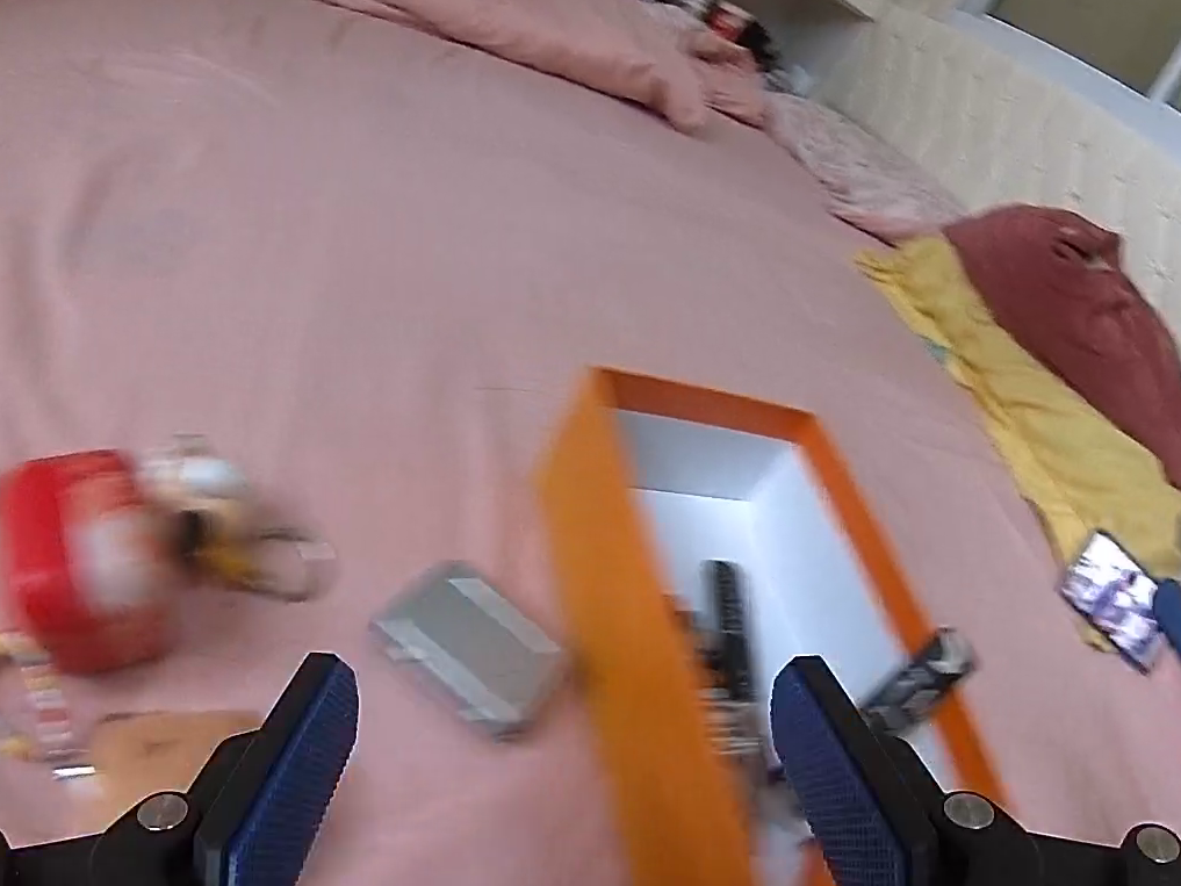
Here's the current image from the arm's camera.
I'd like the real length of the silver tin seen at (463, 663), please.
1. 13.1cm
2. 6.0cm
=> 2
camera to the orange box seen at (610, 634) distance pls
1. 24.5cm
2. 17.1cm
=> 1
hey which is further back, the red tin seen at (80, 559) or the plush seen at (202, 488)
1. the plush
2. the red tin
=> 1
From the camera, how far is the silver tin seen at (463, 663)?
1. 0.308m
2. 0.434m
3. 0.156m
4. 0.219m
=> 4
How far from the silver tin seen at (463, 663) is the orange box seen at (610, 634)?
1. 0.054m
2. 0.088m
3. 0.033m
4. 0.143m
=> 1
